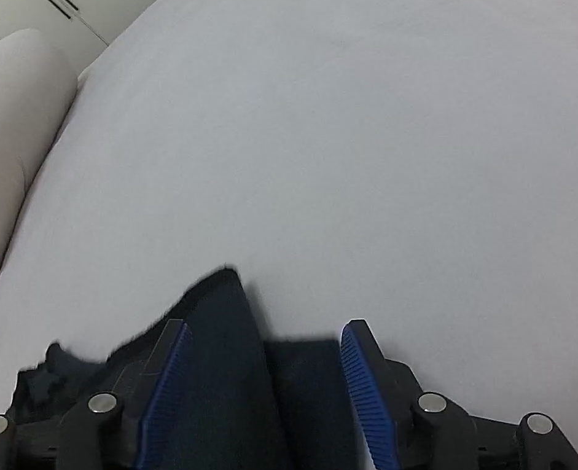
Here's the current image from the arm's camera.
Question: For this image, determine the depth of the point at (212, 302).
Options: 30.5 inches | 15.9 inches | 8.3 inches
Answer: 8.3 inches

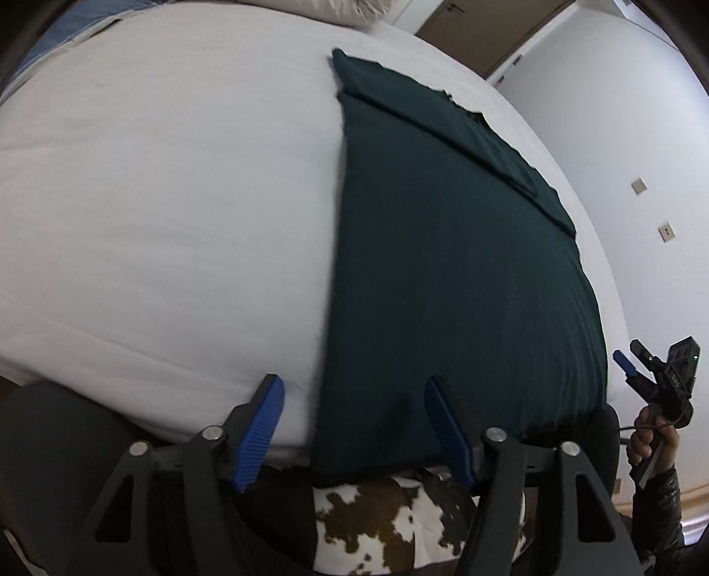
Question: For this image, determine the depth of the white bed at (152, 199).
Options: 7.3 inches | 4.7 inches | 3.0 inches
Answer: 4.7 inches

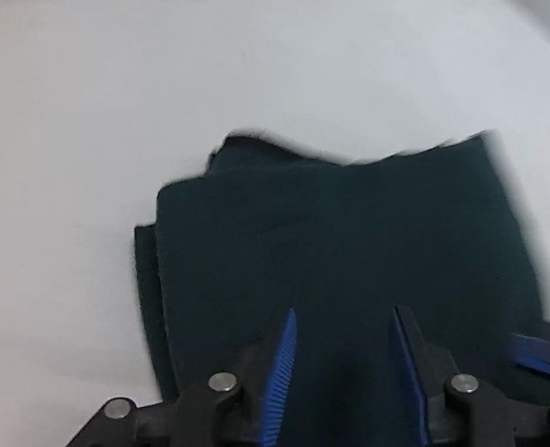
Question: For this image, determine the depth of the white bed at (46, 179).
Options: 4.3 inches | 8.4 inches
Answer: 8.4 inches

